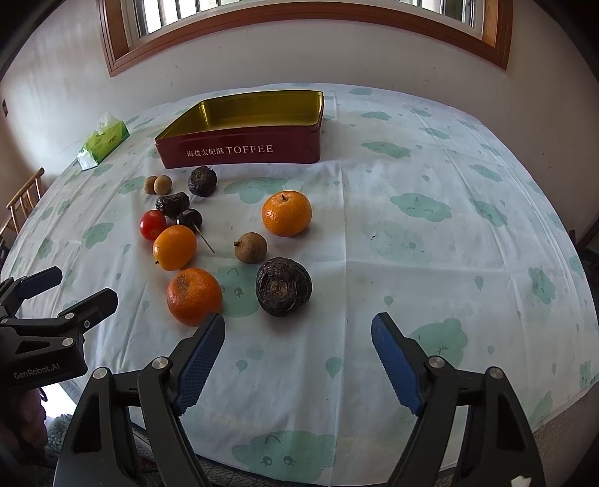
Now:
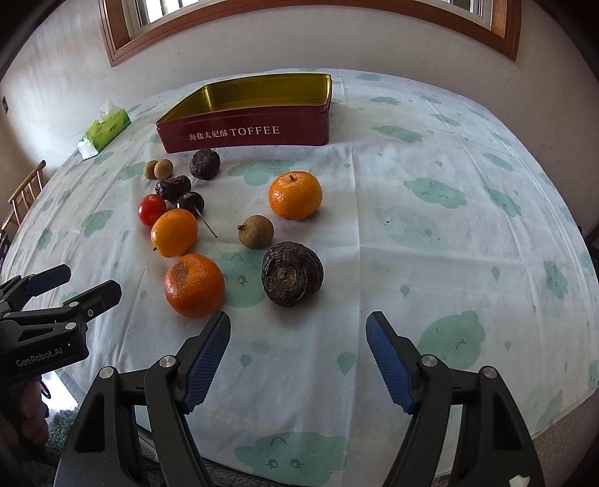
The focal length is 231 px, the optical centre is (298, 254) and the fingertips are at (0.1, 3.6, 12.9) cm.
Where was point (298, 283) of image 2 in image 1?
[289, 295]
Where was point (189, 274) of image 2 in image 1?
[190, 287]
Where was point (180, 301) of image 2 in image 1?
[181, 311]
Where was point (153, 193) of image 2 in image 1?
[153, 208]
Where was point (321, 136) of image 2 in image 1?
[312, 154]
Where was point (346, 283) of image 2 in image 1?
[334, 295]
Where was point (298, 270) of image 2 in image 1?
[289, 283]
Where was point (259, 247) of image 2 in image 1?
[253, 262]
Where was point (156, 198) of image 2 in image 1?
[156, 214]
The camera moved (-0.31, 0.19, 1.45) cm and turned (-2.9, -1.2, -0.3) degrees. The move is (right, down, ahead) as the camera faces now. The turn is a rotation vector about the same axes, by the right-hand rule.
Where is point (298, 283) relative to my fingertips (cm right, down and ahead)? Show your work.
Match in image 1: (289, 295)
Lens distortion: small
With the camera's turn undone = (289, 295) rotated by (2.9, 1.2, 0.3) degrees = (294, 283)
Parallax in x = 294 − 298 = -4 px, too small to triangulate
Depth ≈ 13.4 cm
Right of the camera = (x − centre x) × depth / focal length = (298 − 298) × 13.4 / 231 = 0.0 cm
Down from the camera = (y − centre y) × depth / focal length = (283 − 254) × 13.4 / 231 = 1.7 cm
From the fingertips = (right, down, depth) − fingertips = (0.0, 1.7, 13.4) − (0.1, 3.6, 12.9) = (-0.1, -1.9, 0.5) cm
Would closing now pinch that exact spot? maybe
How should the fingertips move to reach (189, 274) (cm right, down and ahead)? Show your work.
Match in image 1: (190, 287)
Lens distortion: small
With the camera's turn undone = (190, 287) rotated by (2.9, 1.2, 0.3) degrees = (196, 274)
Parallax in x = 196 − 189 = 7 px, too small to triangulate
Depth ≈ 13.0 cm
Right of the camera ≈ -6.7 cm
Down from the camera ≈ 1.2 cm
From the fingertips = (right, down, depth) − fingertips = (-6.7, 1.2, 13.0) − (0.1, 3.6, 12.9) = (-6.8, -2.4, 0.1) cm
Would closing now pinch that exact spot? no
